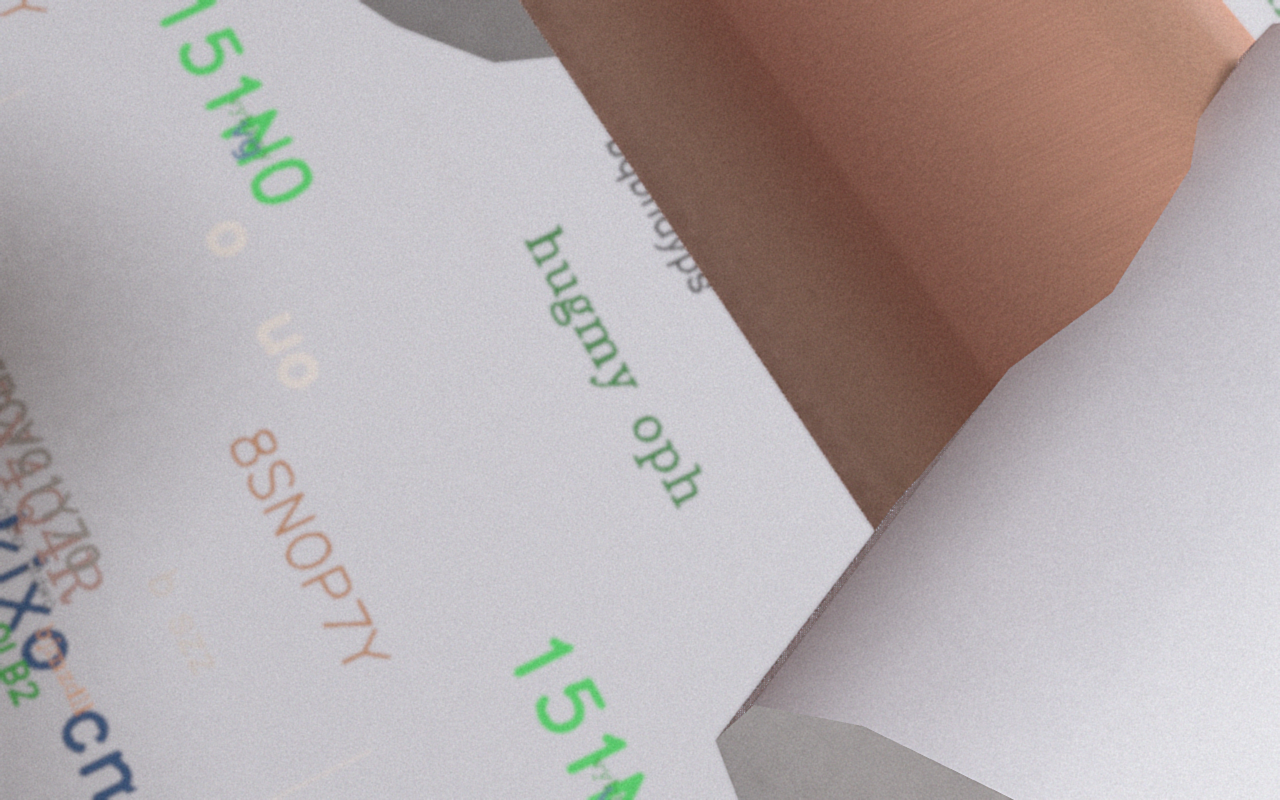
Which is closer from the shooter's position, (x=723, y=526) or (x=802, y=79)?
(x=802, y=79)

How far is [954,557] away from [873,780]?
26 millimetres

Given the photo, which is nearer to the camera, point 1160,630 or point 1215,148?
point 1160,630

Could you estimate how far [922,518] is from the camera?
0.42m

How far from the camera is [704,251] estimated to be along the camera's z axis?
0.48 m

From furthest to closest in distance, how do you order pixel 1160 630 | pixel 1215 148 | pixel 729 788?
pixel 729 788, pixel 1215 148, pixel 1160 630

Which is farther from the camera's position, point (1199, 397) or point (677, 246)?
point (677, 246)

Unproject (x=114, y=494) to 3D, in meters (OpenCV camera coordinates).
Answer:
(-0.108, 0.020, 0.786)

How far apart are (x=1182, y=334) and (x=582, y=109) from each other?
0.42 m

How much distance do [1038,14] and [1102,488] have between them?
7.3 cm

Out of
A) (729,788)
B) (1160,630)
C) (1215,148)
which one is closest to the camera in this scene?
(1160,630)

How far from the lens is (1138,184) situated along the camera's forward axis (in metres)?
0.44

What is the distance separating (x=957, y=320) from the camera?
436mm

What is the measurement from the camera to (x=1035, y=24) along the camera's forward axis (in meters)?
0.45

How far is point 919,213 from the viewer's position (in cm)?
44.4

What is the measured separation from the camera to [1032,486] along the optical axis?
408 millimetres

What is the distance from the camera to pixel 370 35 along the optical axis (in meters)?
0.83

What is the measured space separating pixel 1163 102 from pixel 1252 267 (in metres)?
0.04

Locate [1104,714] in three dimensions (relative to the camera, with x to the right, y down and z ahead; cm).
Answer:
(4.7, 3.2, 38.7)

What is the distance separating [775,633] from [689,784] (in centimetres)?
3.6

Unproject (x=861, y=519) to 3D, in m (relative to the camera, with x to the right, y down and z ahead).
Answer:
(0.046, 0.025, 0.782)

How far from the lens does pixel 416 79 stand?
0.82 meters

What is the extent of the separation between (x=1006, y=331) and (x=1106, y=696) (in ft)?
0.19
